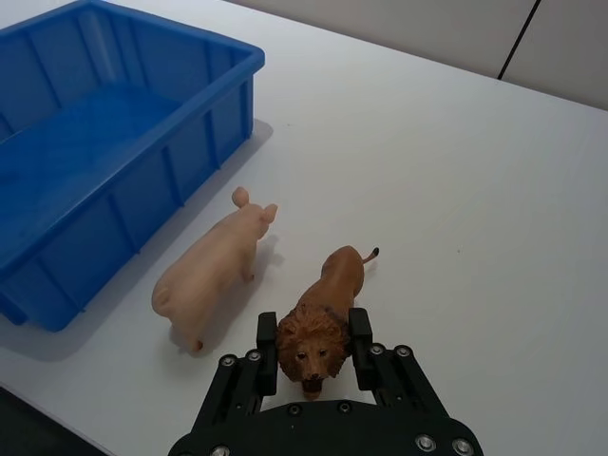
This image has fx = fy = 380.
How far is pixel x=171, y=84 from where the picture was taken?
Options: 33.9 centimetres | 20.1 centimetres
33.9 centimetres
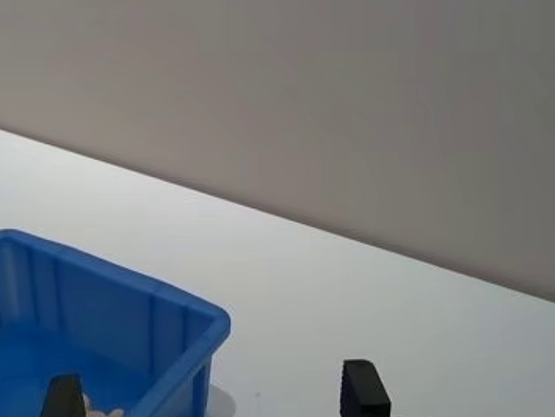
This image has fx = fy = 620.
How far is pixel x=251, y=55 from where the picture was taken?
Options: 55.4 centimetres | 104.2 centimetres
55.4 centimetres
